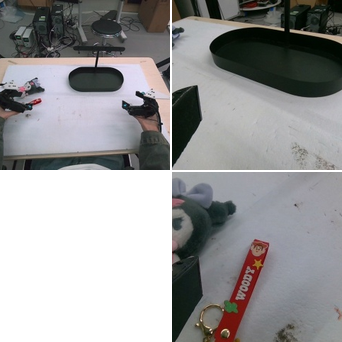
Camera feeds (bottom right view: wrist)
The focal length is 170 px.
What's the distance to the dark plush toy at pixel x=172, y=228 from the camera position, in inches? That's 5 inches.
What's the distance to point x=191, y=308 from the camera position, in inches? That's 4 inches.
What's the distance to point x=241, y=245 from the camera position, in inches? That's 7 inches.
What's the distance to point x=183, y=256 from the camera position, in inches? That's 6 inches.
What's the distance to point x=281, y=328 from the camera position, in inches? That's 6 inches.
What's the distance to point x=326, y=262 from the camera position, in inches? That's 7 inches.
